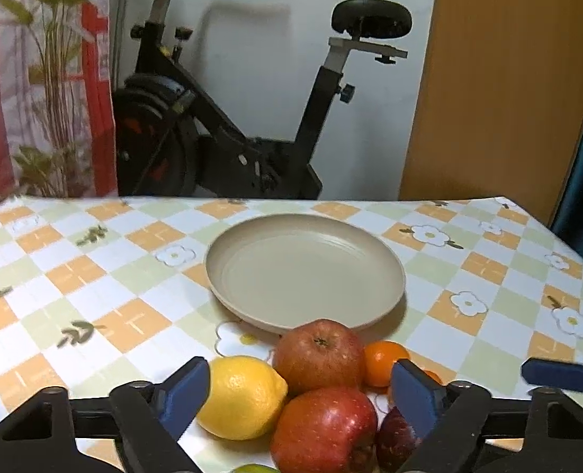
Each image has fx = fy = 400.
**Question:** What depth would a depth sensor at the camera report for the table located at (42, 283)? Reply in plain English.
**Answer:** Along the camera's viewing axis, the table located at (42, 283) is 13.2 inches out.

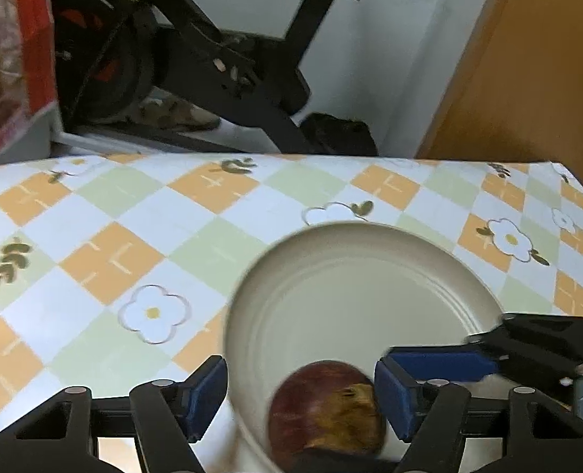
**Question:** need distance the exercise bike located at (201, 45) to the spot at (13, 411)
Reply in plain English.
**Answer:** A straight line from the exercise bike located at (201, 45) to the spot at (13, 411) would be 24.7 inches long.

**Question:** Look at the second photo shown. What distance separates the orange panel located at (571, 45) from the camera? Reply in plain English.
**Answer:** The distance from the camera to the orange panel located at (571, 45) is 13.6 inches.

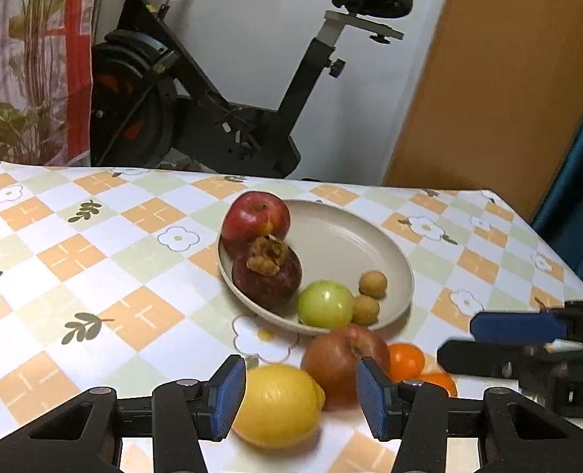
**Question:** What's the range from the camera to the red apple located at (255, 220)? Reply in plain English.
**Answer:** Relative to the camera, the red apple located at (255, 220) sits at a depth of 12.9 inches.

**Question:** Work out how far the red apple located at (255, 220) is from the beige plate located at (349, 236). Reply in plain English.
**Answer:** From the red apple located at (255, 220) to the beige plate located at (349, 236) it is 4.9 inches.

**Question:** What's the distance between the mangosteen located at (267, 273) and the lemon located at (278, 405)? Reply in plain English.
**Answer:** Taking depth into account, the mangosteen located at (267, 273) and the lemon located at (278, 405) are 4.1 inches apart.

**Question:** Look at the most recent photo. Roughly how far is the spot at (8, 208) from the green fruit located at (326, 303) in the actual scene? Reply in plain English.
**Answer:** Straight-line distance, the spot at (8, 208) to the green fruit located at (326, 303): 14.0 inches.

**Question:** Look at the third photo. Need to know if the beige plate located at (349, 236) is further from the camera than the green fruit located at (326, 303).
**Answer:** Yes

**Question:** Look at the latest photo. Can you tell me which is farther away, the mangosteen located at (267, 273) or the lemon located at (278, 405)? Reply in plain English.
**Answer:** Of the mangosteen located at (267, 273) and the lemon located at (278, 405), the one with the larger depth is the mangosteen.

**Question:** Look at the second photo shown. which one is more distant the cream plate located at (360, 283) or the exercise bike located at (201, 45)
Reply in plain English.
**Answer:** Comparing the cream plate located at (360, 283) with the exercise bike located at (201, 45), the object at greater depth is the exercise bike.

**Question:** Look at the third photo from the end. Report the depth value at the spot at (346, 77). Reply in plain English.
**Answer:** The spot at (346, 77) appears at a camera distance of 44.8 inches.

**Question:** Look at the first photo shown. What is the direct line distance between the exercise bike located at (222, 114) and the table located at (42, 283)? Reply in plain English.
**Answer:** A straight line from the exercise bike located at (222, 114) to the table located at (42, 283) would be 32.2 inches long.

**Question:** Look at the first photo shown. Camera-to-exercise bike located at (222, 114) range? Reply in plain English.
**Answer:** Looking through the camera, the exercise bike located at (222, 114) is about 41.5 inches away.

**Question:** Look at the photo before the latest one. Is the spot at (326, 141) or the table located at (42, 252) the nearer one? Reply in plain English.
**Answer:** Out of the spot at (326, 141) and the table located at (42, 252), closest to the camera is the table located at (42, 252).

